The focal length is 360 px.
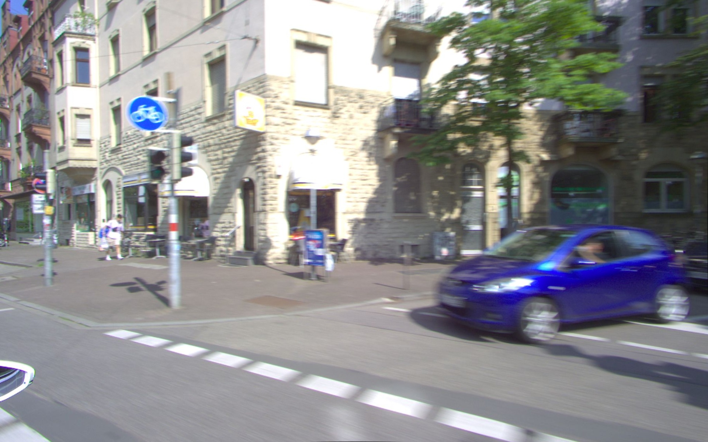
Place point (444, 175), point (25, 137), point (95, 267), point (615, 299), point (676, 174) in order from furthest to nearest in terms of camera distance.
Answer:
1. point (25, 137)
2. point (676, 174)
3. point (444, 175)
4. point (95, 267)
5. point (615, 299)

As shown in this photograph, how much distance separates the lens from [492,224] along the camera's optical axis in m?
14.3

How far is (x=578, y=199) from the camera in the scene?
15.0 m

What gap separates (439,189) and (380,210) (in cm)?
255

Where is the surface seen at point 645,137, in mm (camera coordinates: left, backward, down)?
(-12115, -15076, -3629)

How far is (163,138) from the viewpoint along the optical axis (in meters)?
15.6

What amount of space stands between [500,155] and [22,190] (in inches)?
1456

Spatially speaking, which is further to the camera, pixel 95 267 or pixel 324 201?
pixel 324 201

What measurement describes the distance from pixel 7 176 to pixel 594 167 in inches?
1805

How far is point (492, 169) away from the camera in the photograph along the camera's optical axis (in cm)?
1427

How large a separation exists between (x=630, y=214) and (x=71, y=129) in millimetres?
27470

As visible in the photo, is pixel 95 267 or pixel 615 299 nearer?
pixel 615 299

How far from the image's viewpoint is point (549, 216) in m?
14.8

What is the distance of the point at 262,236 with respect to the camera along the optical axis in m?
11.7

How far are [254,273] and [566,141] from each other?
12663mm

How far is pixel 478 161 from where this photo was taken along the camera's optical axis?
14.4 m

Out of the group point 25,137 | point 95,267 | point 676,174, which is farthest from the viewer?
point 25,137

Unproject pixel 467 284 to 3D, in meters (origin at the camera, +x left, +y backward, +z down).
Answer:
(-1.51, -4.87, 0.74)

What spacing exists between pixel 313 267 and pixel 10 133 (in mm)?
39620

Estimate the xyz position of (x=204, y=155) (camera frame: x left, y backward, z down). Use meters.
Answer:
(5.68, -13.74, -2.62)

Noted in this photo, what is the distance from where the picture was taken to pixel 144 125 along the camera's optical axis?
21.0 feet

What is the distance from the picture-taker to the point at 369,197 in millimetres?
12958

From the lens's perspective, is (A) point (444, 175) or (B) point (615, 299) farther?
(A) point (444, 175)
